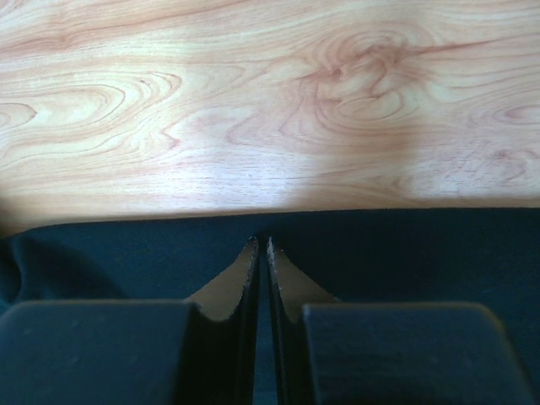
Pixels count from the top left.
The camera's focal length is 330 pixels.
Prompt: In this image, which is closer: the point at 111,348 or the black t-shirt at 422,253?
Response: point at 111,348

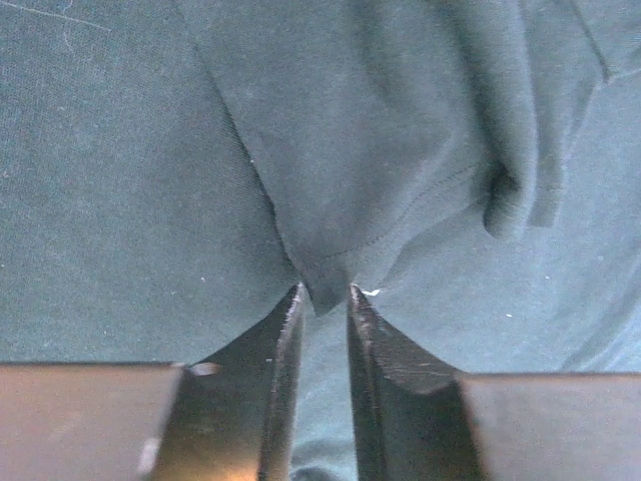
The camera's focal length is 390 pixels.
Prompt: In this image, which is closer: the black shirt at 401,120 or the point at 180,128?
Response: point at 180,128

